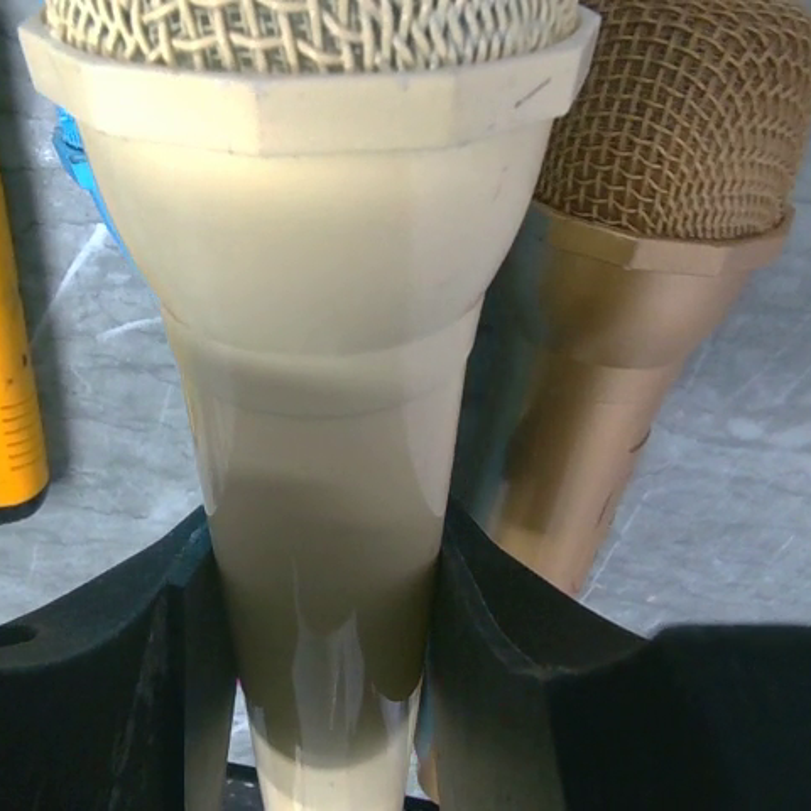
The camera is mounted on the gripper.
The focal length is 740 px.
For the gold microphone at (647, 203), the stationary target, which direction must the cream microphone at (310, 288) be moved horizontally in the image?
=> right
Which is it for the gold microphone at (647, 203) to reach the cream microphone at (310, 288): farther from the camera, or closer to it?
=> closer
